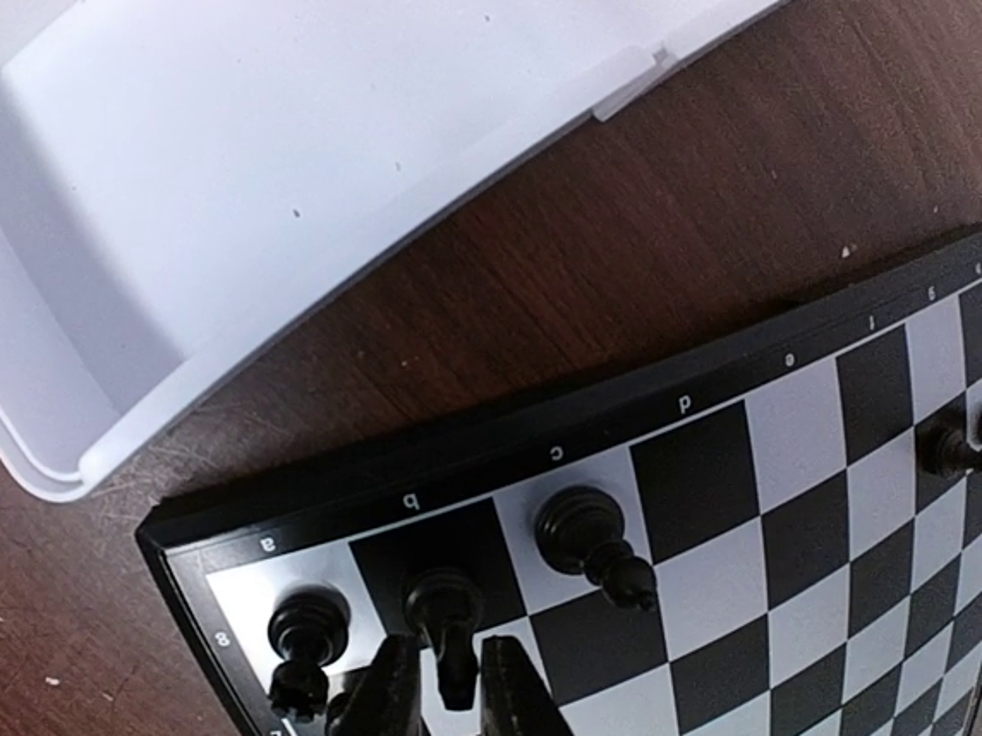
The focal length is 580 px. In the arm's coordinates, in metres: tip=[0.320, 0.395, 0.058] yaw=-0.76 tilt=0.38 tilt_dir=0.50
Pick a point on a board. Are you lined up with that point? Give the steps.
Board: pixel (812, 639)
Spot straight below the gripper: (451, 663)
Error right in the picture ≈ 0.112 m
Error up in the picture ≈ -0.036 m, after correcting for the viewing angle (in raw pixels, the point is above the landing spot)
Picture right, in the arm's axes = (cos(yaw), sin(yaw)) = (cos(-0.76), sin(-0.76)) = (0.725, -0.689)
Picture up, in the arm's axes = (-sin(yaw), cos(yaw)) = (0.689, 0.725)
Move = error right · picture right + error up · picture up = 0.112 · (0.725, -0.689) + (-0.036) · (0.689, 0.725) = (0.056, -0.103) m
Target = tip + move = (0.320, 0.395) + (0.056, -0.103) = (0.376, 0.292) m
Distance to move = √(0.056² + (-0.103)²) = 0.117 m
Lined up (within 0.02 m)? 0.117 ≥ 0.02, so no
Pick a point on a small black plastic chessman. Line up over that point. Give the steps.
Small black plastic chessman: pixel (579, 527)
Spot straight below the gripper: (451, 663)
Error right in the picture ≈ 0.027 m
Error up in the picture ≈ 0.018 m
Picture right, in the arm's axes = (cos(yaw), sin(yaw)) = (cos(-0.76), sin(-0.76)) = (0.725, -0.689)
Picture up, in the arm's axes = (-sin(yaw), cos(yaw)) = (0.689, 0.725)
Move = error right · picture right + error up · picture up = 0.027 · (0.725, -0.689) + 0.018 · (0.689, 0.725) = (0.032, -0.006) m
Target = tip + move = (0.320, 0.395) + (0.032, -0.006) = (0.352, 0.389) m
Distance to move = √(0.032² + (-0.006)²) = 0.033 m
Lined up before moving (within 0.02 m)? 0.033 ≥ 0.02, so no
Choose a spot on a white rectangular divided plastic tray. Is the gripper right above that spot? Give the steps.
White rectangular divided plastic tray: pixel (151, 146)
Spot straight below the gripper: (451, 663)
Error right in the picture ≈ -0.063 m
Error up in the picture ≈ 0.101 m
Picture right, in the arm's axes = (cos(yaw), sin(yaw)) = (cos(-0.76), sin(-0.76)) = (0.725, -0.689)
Picture up, in the arm's axes = (-sin(yaw), cos(yaw)) = (0.689, 0.725)
Move = error right · picture right + error up · picture up = -0.063 · (0.725, -0.689) + 0.101 · (0.689, 0.725) = (0.024, 0.117) m
Target = tip + move = (0.320, 0.395) + (0.024, 0.117) = (0.344, 0.512) m
Distance to move = √(0.024² + 0.117²) = 0.119 m
Lined up (within 0.02 m)? 0.119 ≥ 0.02, so no
